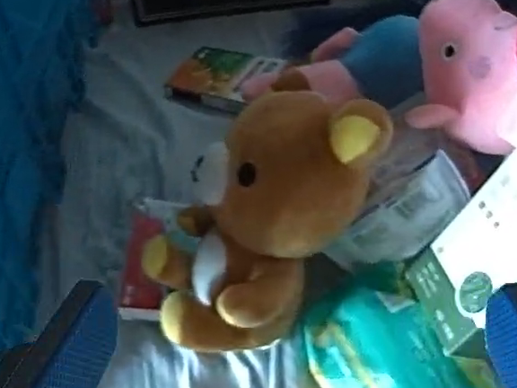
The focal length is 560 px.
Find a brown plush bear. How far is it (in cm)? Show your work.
Pixel: (285, 181)
Endpoints: (183, 345), (327, 102)
Size in pixels = √((327 − 183)² + (345 − 102)²) = 282 px
True size ≈ 17.2 cm
Distance from the camera = focal length × true size ÷ size in pixels = 560 × 17.2 ÷ 282 = 34.2 cm
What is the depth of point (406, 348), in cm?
33.3
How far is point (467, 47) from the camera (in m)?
0.34
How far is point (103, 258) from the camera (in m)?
0.46
